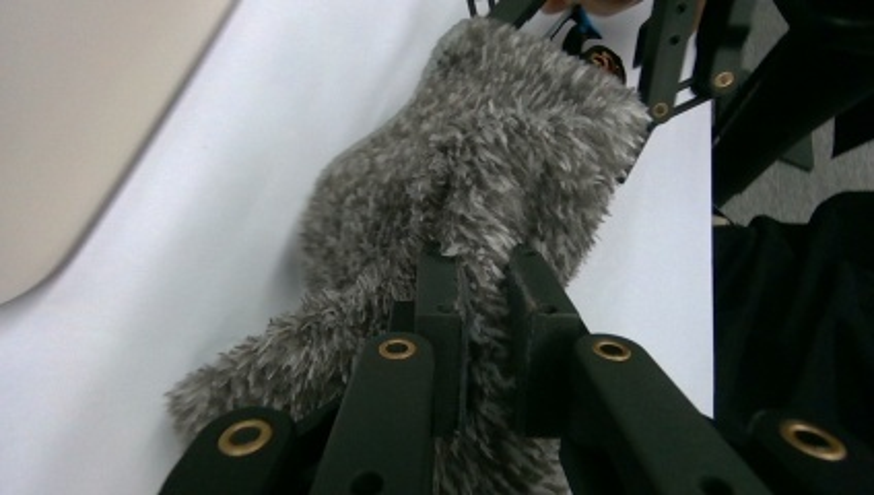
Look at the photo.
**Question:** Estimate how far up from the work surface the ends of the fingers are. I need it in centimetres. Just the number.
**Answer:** 8

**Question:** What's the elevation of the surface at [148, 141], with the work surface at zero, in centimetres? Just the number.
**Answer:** 0

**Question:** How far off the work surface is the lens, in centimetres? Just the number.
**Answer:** 19

